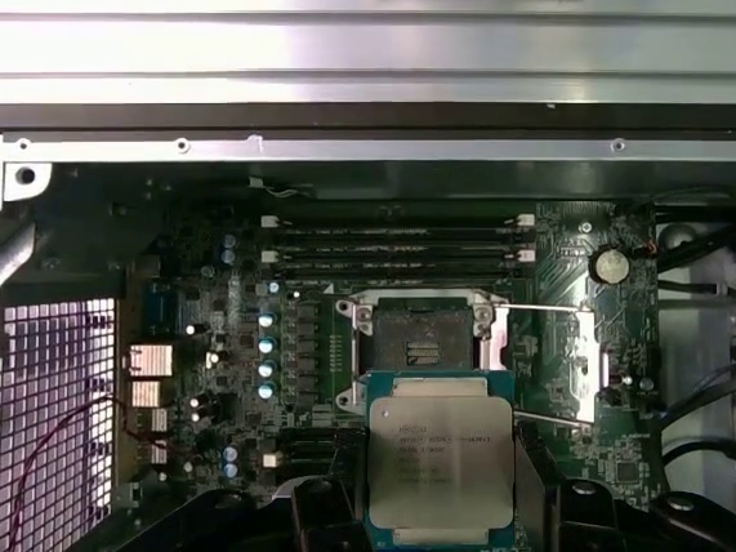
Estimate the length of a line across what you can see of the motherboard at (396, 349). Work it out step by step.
True size: about 30.1 cm
Edge pixels: (131, 344), (658, 355)
Apparent size = sqrt((658 - 131)^2 + (355 - 344)^2) = 527 px
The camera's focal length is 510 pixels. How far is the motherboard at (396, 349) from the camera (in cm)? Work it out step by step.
Depth = focal length * true size / apparent size = 510 * 30.1 / 527 = 29.1 cm
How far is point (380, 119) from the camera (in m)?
0.160
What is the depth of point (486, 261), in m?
0.306
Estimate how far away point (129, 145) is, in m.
0.159
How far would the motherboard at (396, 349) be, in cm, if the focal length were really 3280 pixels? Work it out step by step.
Depth = focal length * true size / apparent size = 3280 * 30.1 / 527 = 187.3 cm
